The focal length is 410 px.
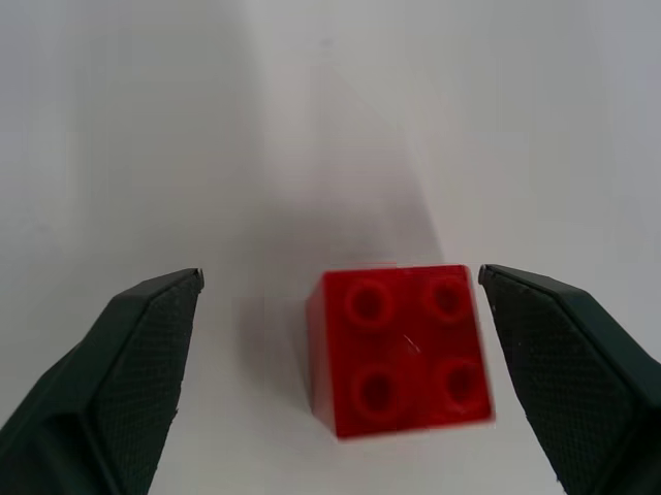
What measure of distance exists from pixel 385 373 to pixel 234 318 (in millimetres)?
48

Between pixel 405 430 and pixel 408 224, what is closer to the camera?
pixel 405 430

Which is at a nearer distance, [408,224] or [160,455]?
[160,455]

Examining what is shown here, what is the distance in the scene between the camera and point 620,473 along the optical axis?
60 millimetres

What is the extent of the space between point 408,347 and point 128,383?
57 millimetres

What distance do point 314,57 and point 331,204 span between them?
0.058m

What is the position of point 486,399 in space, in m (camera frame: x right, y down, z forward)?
(0.037, 0.035, 0.092)

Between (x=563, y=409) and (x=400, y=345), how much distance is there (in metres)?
0.033

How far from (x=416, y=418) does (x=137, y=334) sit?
5.9 centimetres

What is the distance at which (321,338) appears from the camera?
3.81 inches

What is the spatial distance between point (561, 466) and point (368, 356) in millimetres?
40

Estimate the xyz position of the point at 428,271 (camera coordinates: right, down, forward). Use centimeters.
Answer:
(2.5, 0.6, 9.6)

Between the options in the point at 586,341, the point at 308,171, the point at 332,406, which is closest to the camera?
the point at 586,341

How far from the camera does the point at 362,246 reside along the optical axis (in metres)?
0.132

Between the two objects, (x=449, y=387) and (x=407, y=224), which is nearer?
(x=449, y=387)

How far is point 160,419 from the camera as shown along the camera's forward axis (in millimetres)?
75

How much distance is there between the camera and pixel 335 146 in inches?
5.55

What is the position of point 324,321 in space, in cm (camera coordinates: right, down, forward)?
(0.0, 1.7, 9.3)

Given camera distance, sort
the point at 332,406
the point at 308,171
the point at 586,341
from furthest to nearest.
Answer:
the point at 308,171
the point at 332,406
the point at 586,341

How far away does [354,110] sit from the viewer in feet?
0.480

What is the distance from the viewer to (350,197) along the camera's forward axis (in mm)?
137

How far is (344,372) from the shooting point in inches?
3.46

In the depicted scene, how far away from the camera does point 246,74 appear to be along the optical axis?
5.60 inches
